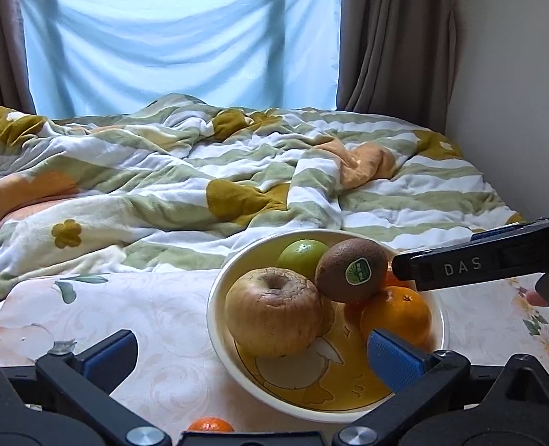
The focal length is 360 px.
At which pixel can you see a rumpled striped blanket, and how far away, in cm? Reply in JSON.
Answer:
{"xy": [155, 184], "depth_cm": 75.9}

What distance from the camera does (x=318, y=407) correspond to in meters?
0.229

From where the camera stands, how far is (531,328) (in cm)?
29.1

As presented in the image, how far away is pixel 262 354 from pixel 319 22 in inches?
55.11

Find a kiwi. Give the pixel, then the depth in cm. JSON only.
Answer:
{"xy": [351, 271], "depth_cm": 24.7}

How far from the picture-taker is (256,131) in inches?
40.79

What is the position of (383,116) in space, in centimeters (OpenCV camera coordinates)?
(41.0, -40.1, 126.7)

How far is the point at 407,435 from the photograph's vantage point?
0.057 m

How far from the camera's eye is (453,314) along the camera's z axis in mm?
310

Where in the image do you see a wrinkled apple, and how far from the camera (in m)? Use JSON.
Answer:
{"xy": [276, 312], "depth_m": 0.230}

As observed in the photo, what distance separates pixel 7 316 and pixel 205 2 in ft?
4.266

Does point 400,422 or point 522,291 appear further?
point 522,291

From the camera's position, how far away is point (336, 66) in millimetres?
1417

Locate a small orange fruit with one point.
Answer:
(211, 425)

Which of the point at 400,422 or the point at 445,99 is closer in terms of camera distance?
the point at 400,422

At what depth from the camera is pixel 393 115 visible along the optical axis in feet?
4.520

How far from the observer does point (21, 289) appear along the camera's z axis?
0.310 m

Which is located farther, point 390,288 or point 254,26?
point 254,26

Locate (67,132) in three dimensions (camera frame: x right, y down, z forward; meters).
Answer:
(-0.550, -0.256, 0.838)

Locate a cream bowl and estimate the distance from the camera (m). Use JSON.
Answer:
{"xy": [440, 329], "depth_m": 0.258}

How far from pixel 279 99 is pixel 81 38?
86.3 cm

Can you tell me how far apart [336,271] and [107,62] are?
1.399m
